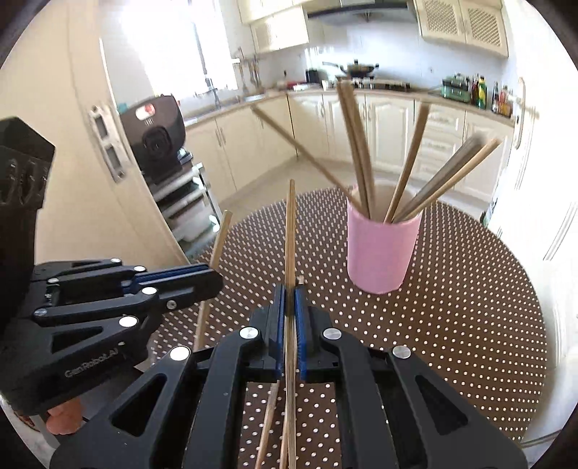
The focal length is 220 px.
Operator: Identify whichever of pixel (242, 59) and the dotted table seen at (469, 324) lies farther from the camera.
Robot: pixel (242, 59)
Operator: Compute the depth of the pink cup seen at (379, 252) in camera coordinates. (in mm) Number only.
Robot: 206
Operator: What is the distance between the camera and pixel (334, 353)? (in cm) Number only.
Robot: 6.9
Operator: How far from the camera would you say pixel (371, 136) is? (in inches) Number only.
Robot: 65.2
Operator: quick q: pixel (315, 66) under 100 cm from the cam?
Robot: no
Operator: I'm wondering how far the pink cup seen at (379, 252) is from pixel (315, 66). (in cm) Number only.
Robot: 257.2
